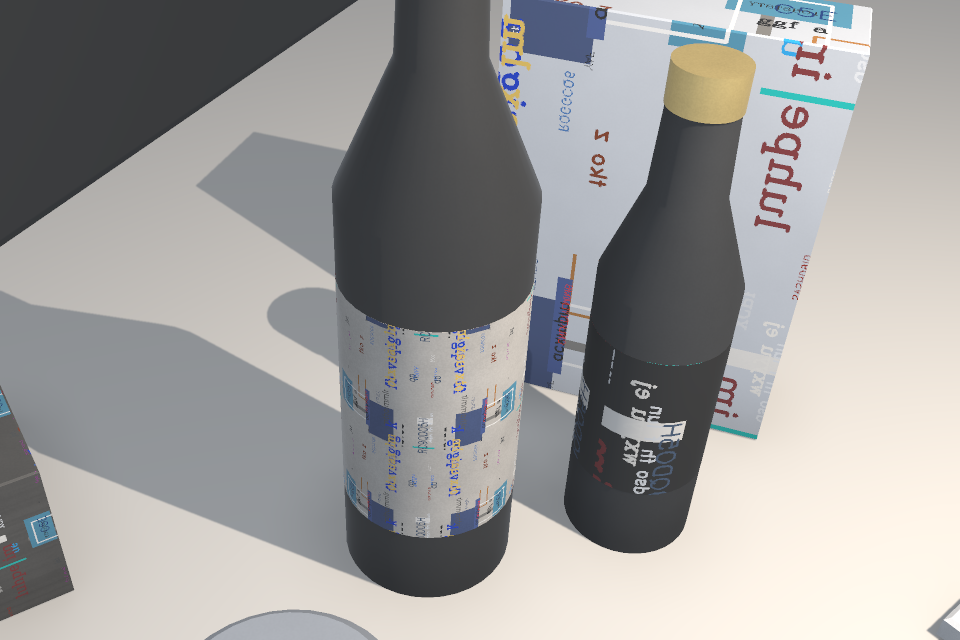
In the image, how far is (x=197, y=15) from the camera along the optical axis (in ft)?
3.481

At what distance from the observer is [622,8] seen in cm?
44.5

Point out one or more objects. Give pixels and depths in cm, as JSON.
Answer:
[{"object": "bottle", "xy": [663, 317], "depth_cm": 40.4}]

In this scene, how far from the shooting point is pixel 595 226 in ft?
1.662

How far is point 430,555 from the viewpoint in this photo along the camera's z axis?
1.462 feet

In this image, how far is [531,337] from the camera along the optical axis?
0.559 m

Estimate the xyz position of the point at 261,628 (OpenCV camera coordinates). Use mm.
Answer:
(-66, 94, 318)

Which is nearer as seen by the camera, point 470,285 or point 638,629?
point 470,285

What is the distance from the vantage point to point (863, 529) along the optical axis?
507mm

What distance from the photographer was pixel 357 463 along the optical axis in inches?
16.96

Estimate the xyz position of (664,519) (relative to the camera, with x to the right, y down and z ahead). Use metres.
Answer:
(0.084, 0.091, 0.478)

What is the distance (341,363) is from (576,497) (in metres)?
0.143

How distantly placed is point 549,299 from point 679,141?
6.92 inches

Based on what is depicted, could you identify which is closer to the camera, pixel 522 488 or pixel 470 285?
pixel 470 285

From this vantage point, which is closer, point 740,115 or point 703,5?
point 740,115

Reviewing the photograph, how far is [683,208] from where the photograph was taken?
390mm

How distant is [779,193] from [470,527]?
0.658ft

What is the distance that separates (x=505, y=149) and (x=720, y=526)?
24.3 cm
